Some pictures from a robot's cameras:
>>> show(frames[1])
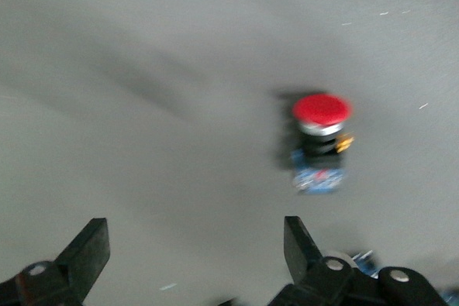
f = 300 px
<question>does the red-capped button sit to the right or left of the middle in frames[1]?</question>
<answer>right</answer>
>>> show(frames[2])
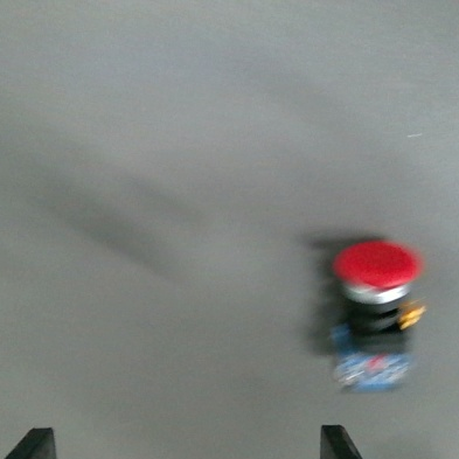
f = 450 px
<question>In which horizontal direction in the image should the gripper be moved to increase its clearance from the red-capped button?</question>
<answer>left</answer>
